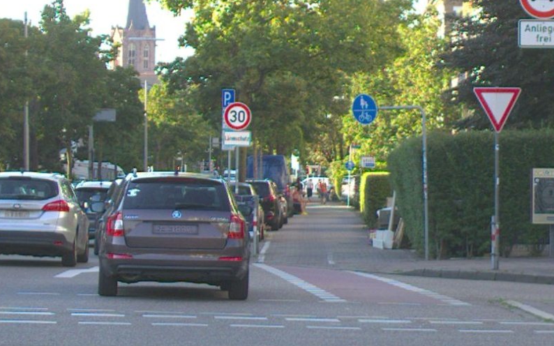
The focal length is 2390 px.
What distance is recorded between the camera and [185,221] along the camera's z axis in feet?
86.6

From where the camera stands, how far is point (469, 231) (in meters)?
45.8

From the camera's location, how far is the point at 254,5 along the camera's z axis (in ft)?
218

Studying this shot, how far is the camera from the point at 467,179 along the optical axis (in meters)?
45.6

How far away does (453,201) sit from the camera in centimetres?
4574

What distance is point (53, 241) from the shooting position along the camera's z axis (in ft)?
121

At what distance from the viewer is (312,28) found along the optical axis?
206 feet

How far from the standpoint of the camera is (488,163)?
45.5 m
